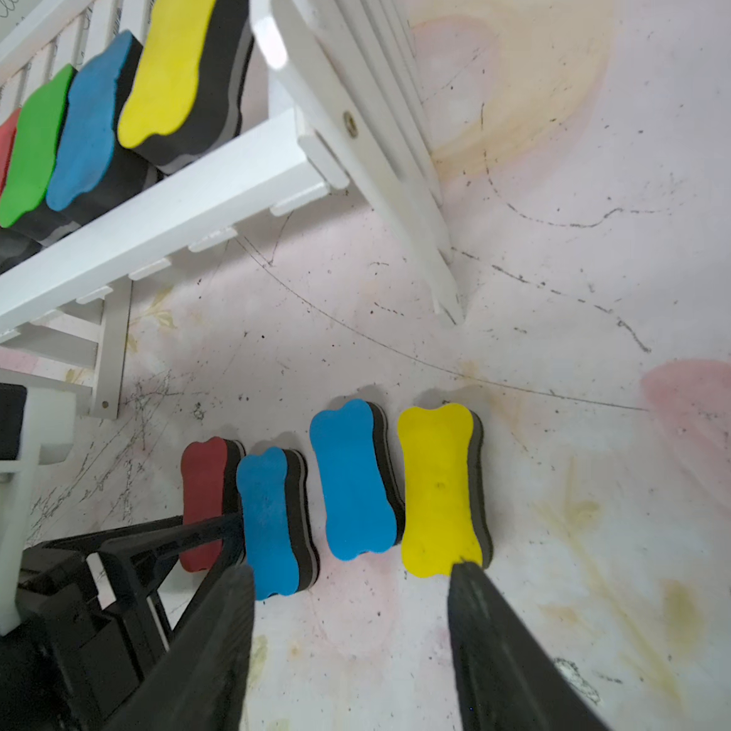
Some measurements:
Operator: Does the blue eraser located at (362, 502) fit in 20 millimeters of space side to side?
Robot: Nope.
